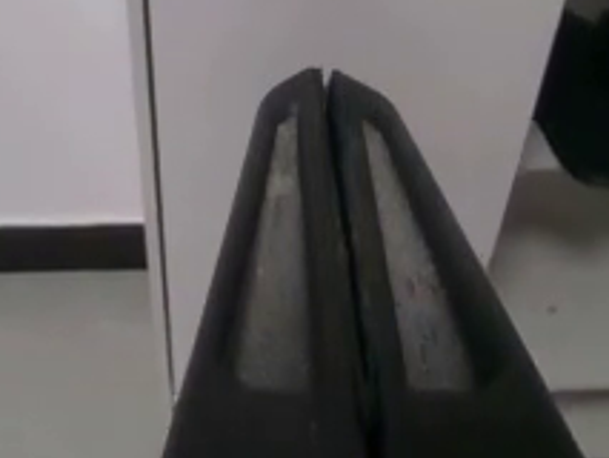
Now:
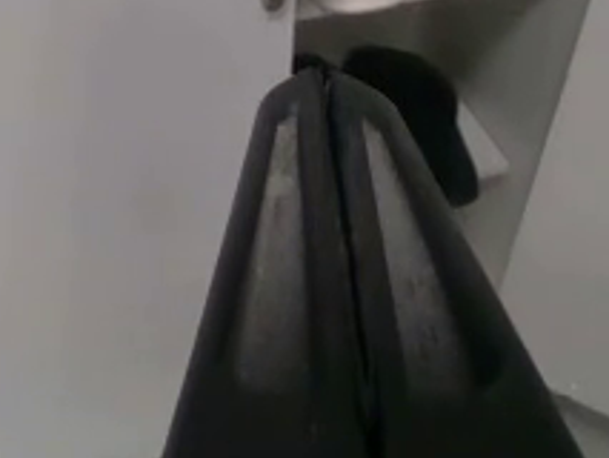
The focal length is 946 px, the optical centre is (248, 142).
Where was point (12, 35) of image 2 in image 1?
out of view
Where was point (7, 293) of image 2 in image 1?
hidden
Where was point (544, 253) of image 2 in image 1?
out of view
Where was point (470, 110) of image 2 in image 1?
out of view
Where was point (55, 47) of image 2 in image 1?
out of view
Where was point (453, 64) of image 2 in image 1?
out of view
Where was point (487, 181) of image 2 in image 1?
out of view
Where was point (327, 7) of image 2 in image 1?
out of view
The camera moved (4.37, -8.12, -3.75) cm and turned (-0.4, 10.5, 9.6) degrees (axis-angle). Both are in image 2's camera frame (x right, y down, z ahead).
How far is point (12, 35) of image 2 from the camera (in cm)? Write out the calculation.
Same point in image 1: out of view, so can't triangulate
Depth ≈ 55.0 cm
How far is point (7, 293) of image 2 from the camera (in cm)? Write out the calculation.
Same point in image 1: hidden, so can't triangulate
Depth ≈ 69.2 cm
